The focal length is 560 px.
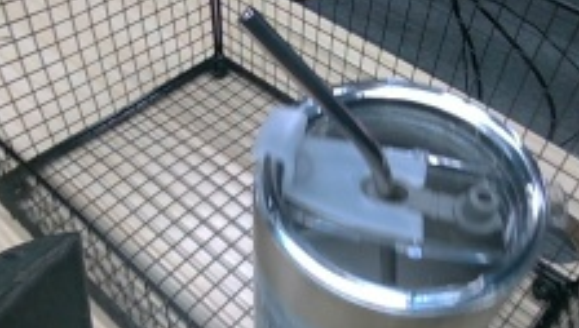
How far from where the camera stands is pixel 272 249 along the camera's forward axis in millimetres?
157

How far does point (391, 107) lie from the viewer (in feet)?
0.62

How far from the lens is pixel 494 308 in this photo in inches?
5.94

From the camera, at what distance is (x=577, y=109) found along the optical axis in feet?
4.60

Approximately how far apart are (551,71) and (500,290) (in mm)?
1522

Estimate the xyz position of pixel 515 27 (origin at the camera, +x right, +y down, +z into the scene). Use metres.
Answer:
(0.650, -0.391, 1.619)

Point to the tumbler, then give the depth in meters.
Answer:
(386,290), 0.141 meters

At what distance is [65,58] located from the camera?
0.47m

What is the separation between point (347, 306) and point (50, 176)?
0.981ft

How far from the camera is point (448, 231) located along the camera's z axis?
6.15 inches

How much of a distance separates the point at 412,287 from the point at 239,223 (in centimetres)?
23.2

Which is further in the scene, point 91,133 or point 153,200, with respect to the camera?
point 91,133

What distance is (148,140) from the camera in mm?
412

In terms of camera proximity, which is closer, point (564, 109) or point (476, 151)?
point (476, 151)

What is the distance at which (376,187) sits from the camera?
0.536 ft

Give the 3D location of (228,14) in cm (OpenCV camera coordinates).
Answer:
(-5.4, -13.4, 52.3)

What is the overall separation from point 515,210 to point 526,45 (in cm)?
157.4

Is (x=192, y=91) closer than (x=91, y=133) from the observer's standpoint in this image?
No
